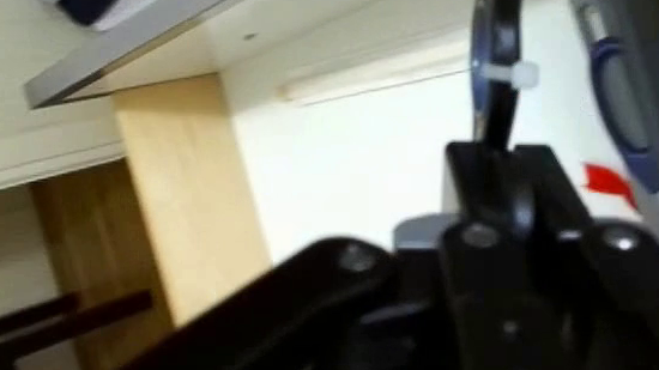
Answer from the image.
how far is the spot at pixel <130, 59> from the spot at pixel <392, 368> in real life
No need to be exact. 439 mm
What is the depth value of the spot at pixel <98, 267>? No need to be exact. 2144 mm
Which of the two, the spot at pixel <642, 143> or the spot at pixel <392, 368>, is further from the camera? The spot at pixel <642, 143>
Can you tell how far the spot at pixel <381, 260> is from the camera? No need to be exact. 123 mm
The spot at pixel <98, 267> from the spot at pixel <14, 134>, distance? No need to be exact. 550 mm
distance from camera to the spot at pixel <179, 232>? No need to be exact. 688 mm
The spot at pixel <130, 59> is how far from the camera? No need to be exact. 532 mm
